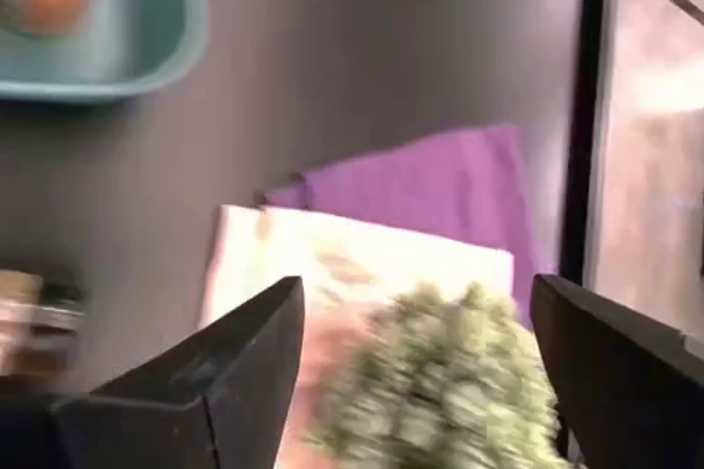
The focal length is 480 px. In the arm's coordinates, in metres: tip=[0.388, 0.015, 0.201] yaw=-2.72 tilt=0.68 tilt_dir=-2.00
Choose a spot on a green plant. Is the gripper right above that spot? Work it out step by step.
Green plant: at (444, 383)
Going straight down, the gripper lands at: (208, 271)
Offset right in the image ≈ 0.089 m
Offset up in the image ≈ -0.052 m
Image right, in the arm's axes = (cos(yaw), sin(yaw)) = (cos(-2.72), sin(-2.72)) = (-0.912, -0.409)
Image up, in the arm's axes = (-sin(yaw), cos(yaw)) = (0.409, -0.912)
Move = offset right × image right + offset up × image up = 0.089 × (-0.912, -0.409) + (-0.052) × (0.409, -0.912) = (-0.102, 0.011) m
Target = tip + move = (0.388, 0.015) + (-0.102, 0.011) = (0.286, 0.026) m
Length of the move = √((-0.102)² + 0.011²) = 0.103 m
Lined up (within 0.02 m)? 0.103 ≥ 0.02, so no
